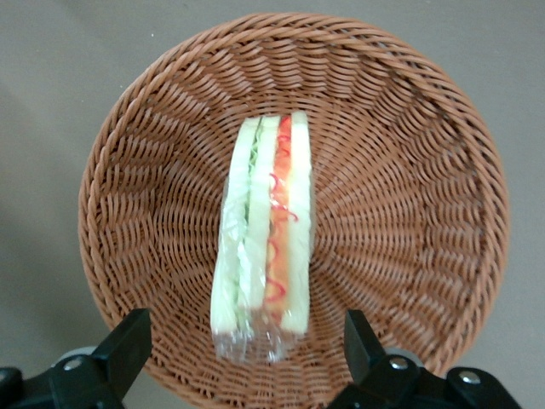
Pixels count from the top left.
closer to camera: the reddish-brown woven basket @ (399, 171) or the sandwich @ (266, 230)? The sandwich is closer.
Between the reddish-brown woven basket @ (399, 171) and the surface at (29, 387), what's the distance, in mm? Best guess: 245 millimetres.
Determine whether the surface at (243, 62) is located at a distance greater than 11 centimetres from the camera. yes
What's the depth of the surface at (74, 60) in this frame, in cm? Around 26.5 centimetres.
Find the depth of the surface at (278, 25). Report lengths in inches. 8.0 inches from the camera.
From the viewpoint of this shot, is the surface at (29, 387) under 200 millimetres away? yes
